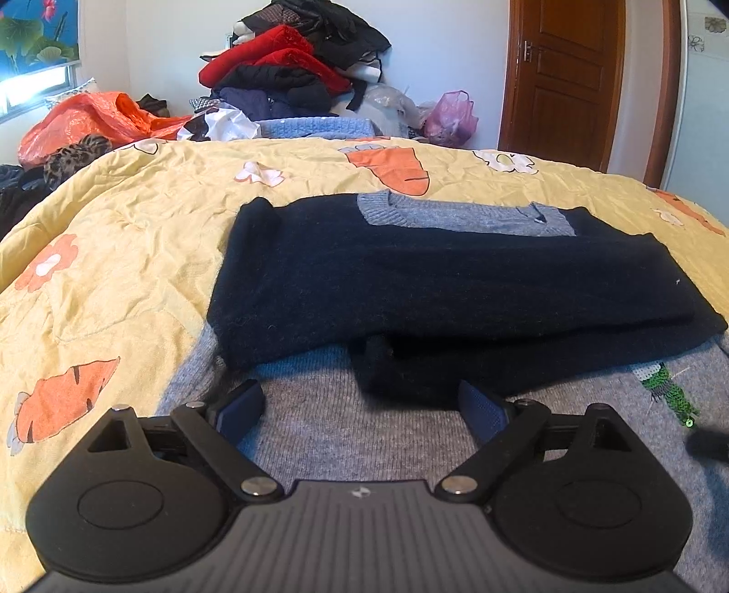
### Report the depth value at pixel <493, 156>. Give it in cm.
44.6

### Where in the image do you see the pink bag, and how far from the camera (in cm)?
<449, 119>, 160.7 centimeters

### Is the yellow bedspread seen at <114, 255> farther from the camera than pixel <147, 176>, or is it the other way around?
pixel <147, 176>

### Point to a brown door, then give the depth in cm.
<565, 77>, 152.5 centimeters

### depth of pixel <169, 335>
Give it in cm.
17.0

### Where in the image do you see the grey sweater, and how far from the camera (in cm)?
<346, 433>, 12.8 centimeters

